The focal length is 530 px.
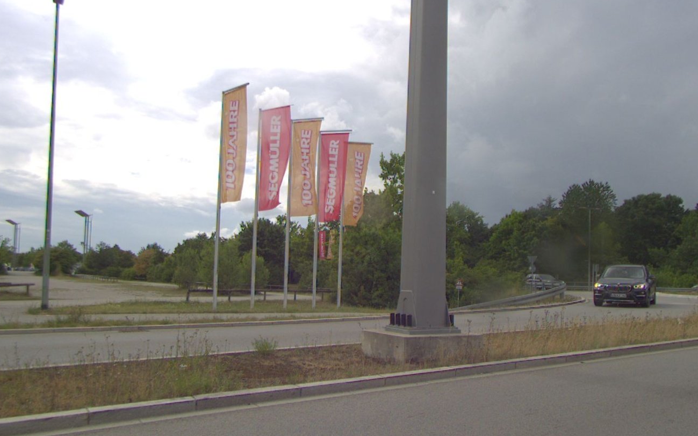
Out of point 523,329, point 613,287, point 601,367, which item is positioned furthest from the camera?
point 613,287

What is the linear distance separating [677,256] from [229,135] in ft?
203

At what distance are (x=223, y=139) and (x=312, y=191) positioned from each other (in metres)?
4.59

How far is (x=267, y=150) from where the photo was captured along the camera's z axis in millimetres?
21256

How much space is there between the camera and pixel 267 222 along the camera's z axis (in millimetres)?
73530

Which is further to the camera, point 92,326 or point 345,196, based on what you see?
point 345,196

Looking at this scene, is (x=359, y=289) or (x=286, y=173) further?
(x=359, y=289)

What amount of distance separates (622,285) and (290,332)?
50.9 ft

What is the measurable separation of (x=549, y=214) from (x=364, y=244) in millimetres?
47456

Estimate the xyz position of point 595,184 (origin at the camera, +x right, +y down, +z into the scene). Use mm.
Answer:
(35749, -4578, 80350)

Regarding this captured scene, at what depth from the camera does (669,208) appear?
79.0 metres

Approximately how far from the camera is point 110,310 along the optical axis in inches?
536

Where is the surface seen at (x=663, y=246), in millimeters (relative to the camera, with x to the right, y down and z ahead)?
(38395, 3499, 67484)

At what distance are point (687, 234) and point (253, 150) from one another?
5952cm

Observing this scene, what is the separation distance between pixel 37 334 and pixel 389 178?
1027 inches

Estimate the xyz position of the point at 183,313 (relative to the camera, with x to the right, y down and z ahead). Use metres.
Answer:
(-4.05, 2.23, 12.57)

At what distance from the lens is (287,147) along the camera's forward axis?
23.3 m

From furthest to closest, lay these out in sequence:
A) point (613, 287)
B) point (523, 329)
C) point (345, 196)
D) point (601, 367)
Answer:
point (345, 196) > point (613, 287) > point (523, 329) > point (601, 367)

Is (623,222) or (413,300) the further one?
(623,222)

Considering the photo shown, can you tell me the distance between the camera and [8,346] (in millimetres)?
7614

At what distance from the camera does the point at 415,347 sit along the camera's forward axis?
723 cm

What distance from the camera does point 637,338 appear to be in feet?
30.5

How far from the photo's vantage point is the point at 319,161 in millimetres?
24916
